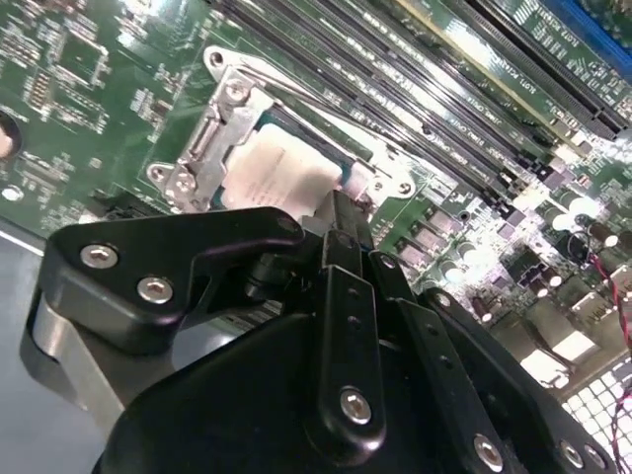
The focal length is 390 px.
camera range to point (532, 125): 15.8 cm
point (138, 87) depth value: 15.9 cm
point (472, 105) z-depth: 15.8 cm
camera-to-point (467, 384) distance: 8.0 cm
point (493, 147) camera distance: 16.5 cm
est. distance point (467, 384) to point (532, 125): 12.3 cm
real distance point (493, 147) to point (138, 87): 15.0 cm
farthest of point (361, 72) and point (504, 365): Point (361, 72)
